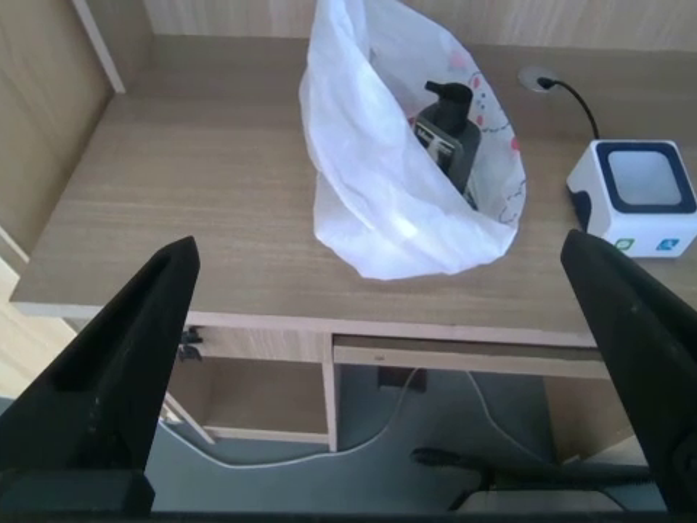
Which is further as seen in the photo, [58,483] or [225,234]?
[225,234]

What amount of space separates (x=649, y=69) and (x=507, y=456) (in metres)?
0.80

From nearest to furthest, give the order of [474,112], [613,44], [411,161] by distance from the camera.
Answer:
[411,161], [474,112], [613,44]

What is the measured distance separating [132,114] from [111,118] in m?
0.03

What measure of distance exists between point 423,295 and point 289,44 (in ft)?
1.51

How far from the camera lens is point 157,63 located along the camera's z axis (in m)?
0.68

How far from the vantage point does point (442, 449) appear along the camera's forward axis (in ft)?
3.53

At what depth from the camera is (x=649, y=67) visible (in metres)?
0.71

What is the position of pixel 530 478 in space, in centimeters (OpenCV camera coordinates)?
(39.0, 47.0, 104.8)

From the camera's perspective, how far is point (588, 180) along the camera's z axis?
0.52 m

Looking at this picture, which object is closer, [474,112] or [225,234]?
[225,234]

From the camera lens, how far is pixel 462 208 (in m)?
0.47

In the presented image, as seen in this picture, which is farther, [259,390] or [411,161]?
[259,390]

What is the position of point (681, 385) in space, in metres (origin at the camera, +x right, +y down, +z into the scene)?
(0.058, 0.022, 0.086)

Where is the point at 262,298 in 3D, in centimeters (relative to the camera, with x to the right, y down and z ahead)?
(-8.6, 3.7, 46.9)

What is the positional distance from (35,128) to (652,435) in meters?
0.62

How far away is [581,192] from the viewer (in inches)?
20.77

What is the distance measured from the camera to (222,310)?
459 millimetres

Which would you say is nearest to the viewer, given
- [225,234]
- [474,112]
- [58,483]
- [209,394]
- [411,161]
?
[58,483]

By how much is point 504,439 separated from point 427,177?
2.727 feet

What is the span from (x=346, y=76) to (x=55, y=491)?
0.46m

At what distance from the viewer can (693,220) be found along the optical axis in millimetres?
476

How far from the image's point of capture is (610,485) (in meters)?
1.04
